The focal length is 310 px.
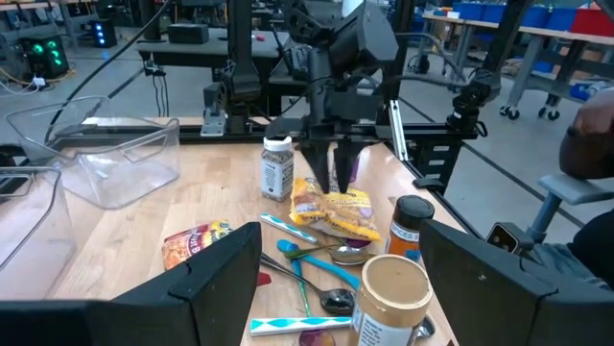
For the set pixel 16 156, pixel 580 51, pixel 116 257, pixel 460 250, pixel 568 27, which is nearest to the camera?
pixel 460 250

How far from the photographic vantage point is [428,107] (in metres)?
3.64

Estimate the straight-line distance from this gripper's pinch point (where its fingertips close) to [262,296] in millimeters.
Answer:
292

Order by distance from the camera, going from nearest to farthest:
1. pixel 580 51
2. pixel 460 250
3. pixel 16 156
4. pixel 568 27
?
pixel 460 250 < pixel 16 156 < pixel 568 27 < pixel 580 51

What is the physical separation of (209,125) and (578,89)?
3.94 meters

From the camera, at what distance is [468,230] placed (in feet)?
1.60

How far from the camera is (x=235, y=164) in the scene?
633 millimetres

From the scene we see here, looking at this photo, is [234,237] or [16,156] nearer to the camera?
[234,237]

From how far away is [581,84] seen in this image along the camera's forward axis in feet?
10.54

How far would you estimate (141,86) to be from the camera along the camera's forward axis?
12.406 ft

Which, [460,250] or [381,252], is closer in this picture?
[460,250]

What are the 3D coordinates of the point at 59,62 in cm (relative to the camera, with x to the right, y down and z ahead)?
(-308.3, -139.5, 379.5)

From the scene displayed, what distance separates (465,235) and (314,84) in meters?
0.36

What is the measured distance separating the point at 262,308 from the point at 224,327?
30.2 cm

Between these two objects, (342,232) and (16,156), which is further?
(16,156)

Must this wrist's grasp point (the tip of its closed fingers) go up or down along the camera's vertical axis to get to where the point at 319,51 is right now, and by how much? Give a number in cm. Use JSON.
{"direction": "up", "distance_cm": 18.7}

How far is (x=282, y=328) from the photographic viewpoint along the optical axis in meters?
0.32

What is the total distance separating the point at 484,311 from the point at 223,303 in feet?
0.20

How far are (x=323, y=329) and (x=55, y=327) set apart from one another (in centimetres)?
33.1

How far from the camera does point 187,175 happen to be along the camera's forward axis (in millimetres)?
587

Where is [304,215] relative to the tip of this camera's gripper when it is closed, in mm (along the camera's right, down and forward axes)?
(-17, 38, 340)

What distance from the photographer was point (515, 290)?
6.3 centimetres

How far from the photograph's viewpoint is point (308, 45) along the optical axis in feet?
1.39

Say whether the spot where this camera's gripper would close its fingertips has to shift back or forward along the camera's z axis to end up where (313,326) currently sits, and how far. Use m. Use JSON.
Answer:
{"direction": "forward", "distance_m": 0.217}

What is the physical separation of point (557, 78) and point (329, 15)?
13.791 feet

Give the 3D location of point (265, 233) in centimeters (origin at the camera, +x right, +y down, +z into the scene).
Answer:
(-6.6, 8.4, 46.1)

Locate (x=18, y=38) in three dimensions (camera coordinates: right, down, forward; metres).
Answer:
(-3.313, -1.559, 3.512)
